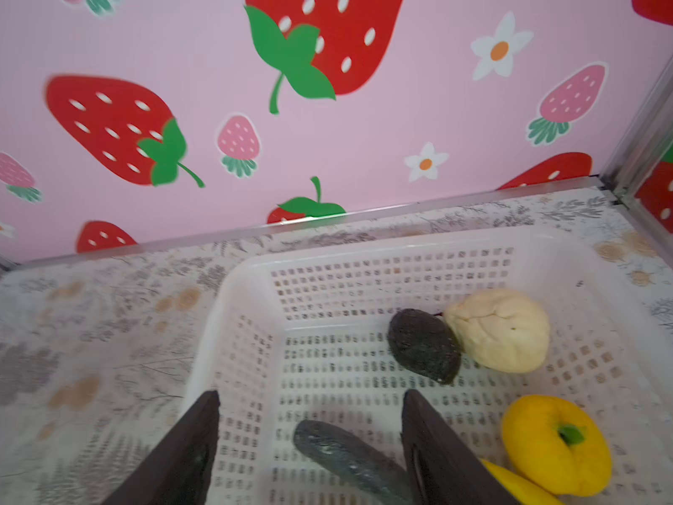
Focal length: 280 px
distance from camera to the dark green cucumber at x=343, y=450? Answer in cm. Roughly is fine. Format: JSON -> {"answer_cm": 26}
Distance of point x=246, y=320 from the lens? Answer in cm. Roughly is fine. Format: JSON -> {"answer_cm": 31}
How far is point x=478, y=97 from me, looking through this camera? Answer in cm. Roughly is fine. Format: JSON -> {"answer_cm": 38}
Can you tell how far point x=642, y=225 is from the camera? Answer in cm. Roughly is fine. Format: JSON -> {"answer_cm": 39}
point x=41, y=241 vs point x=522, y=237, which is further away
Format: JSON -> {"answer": "point x=41, y=241"}
